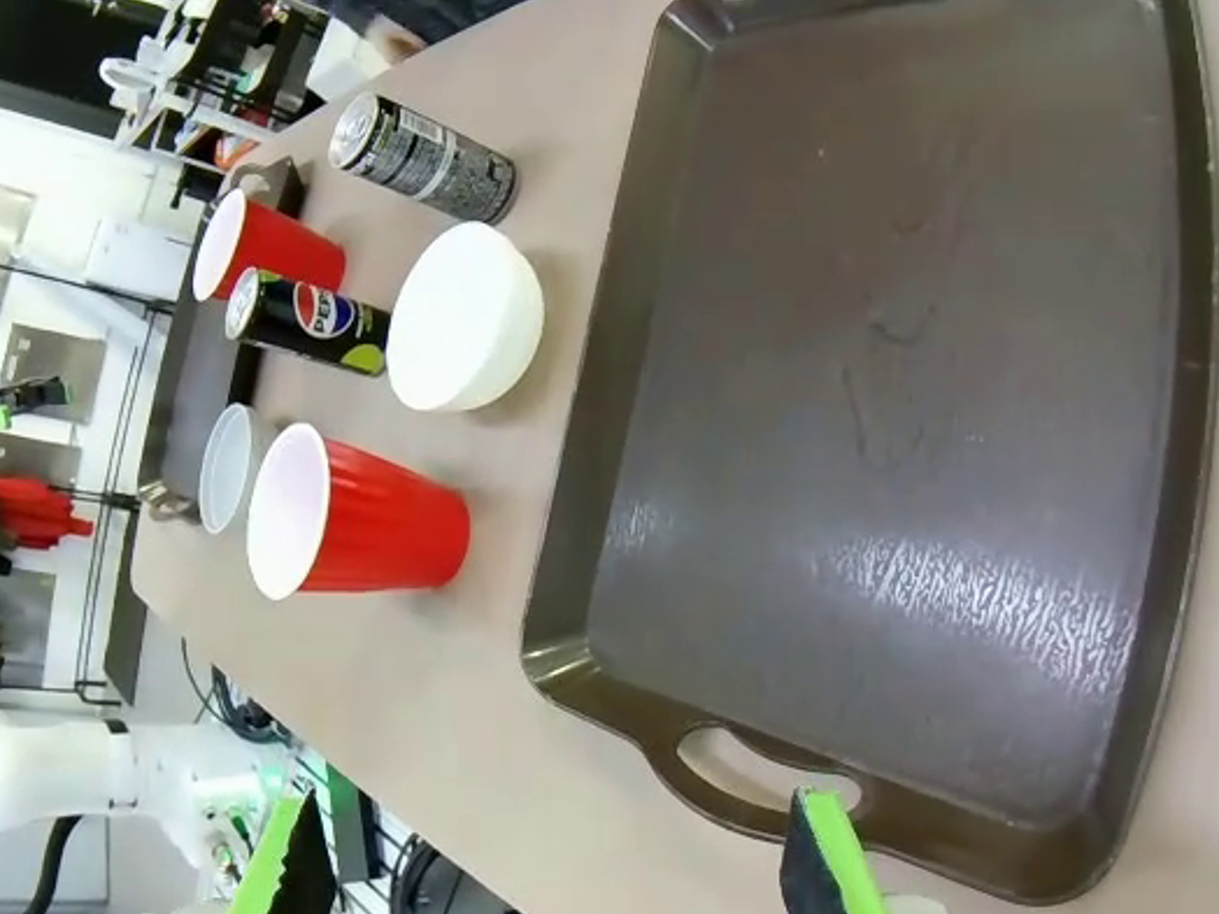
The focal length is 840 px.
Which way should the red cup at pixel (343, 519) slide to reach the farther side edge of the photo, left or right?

Right

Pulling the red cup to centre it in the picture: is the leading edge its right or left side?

Right

